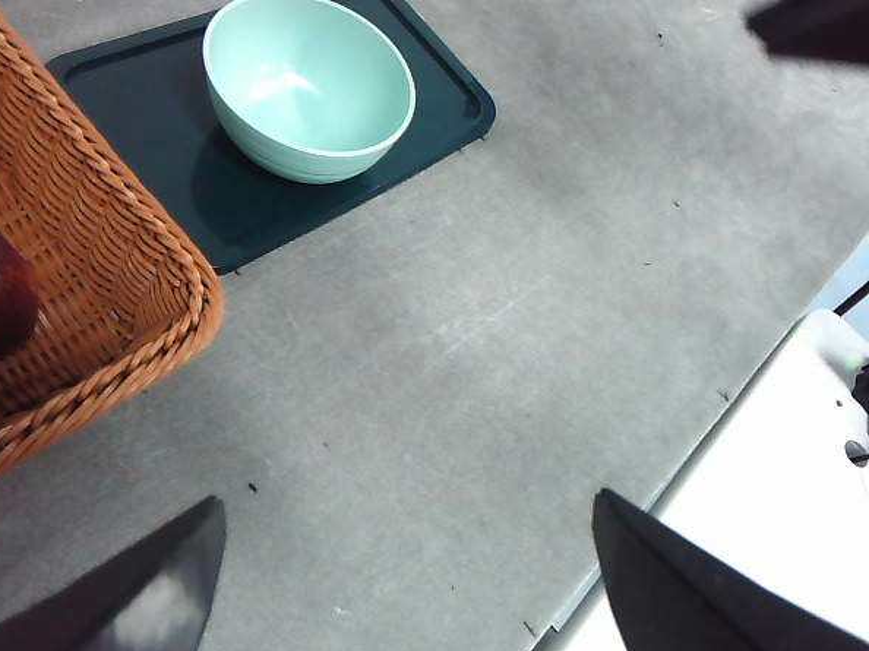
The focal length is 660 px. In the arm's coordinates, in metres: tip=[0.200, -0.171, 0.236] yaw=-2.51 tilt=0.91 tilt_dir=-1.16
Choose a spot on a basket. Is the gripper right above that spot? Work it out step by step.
Basket: pixel (129, 291)
Where the gripper would land: (287, 645)
Gap right in the image ≈ -0.094 m
Gap up in the image ≈ 0.149 m
Image right, in the arm's axes = (cos(yaw), sin(yaw)) = (cos(-2.51), sin(-2.51)) = (-0.807, -0.590)
Image up, in the arm's axes = (-sin(yaw), cos(yaw)) = (0.590, -0.807)
Move = gap right × image right + gap up × image up = -0.094 × (-0.807, -0.590) + 0.149 × (0.590, -0.807) = (0.164, -0.065) m
Goal = tip + move = (0.200, -0.171) + (0.164, -0.065) = (0.364, -0.236) m
Length of the move = √(0.164² + (-0.065)²) = 0.176 m
Lined up (within 0.02 m)? 0.176 ≥ 0.02, so no
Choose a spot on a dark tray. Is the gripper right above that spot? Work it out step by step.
Dark tray: pixel (139, 87)
Where the gripper would land: (287, 645)
Gap right in the image ≈ -0.119 m
Gap up in the image ≈ 0.301 m
Image right, in the arm's axes = (cos(yaw), sin(yaw)) = (cos(-2.51), sin(-2.51)) = (-0.807, -0.590)
Image up, in the arm's axes = (-sin(yaw), cos(yaw)) = (0.590, -0.807)
Move = gap right × image right + gap up × image up = -0.119 × (-0.807, -0.590) + 0.301 × (0.590, -0.807) = (0.274, -0.173) m
Goal = tip + move = (0.200, -0.171) + (0.274, -0.173) = (0.474, -0.344) m
Length of the move = √(0.274² + (-0.173)²) = 0.324 m
Lined up (within 0.02 m)? 0.324 ≥ 0.02, so no
